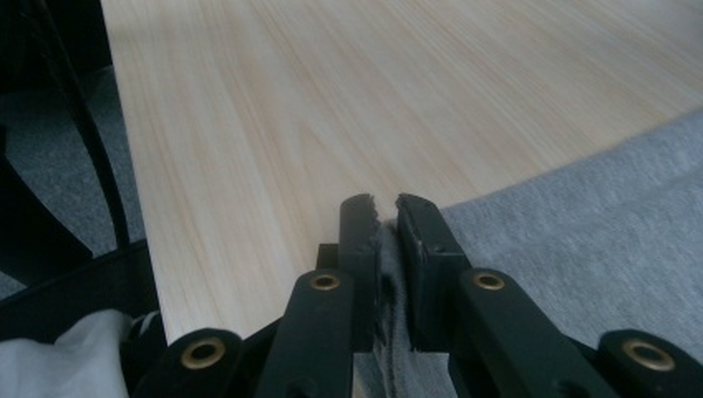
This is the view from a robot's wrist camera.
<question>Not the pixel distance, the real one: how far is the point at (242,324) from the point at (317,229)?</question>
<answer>0.037 m</answer>
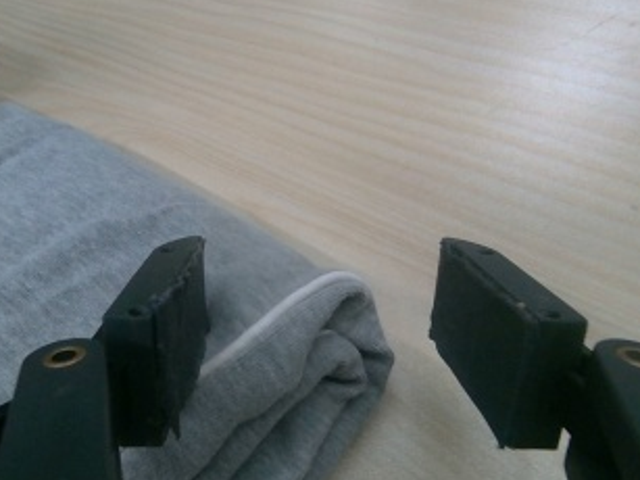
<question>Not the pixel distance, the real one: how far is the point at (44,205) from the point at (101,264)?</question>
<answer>0.050 m</answer>
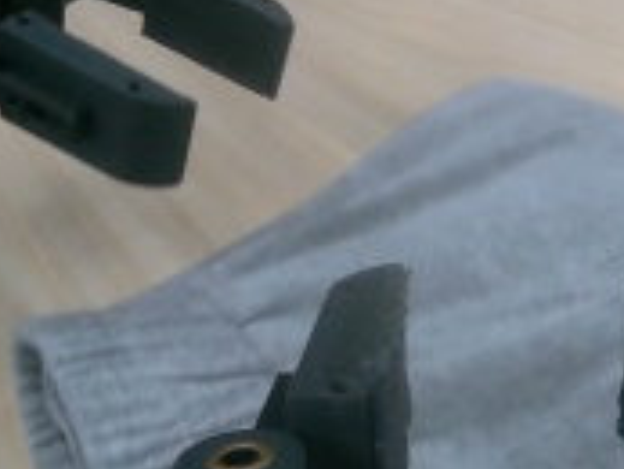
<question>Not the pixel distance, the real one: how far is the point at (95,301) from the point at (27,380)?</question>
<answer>0.036 m</answer>
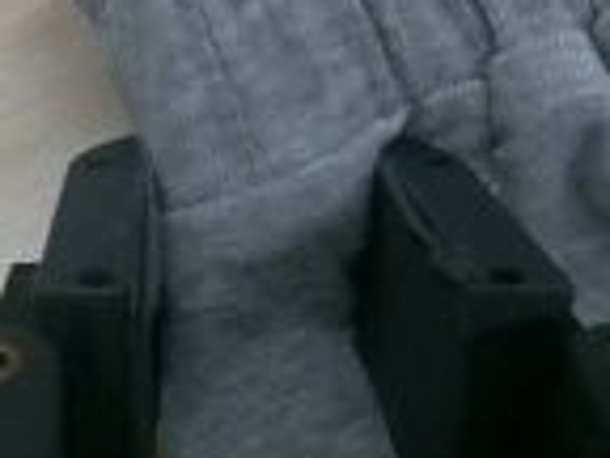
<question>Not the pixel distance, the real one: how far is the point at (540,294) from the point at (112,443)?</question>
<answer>0.035 m</answer>
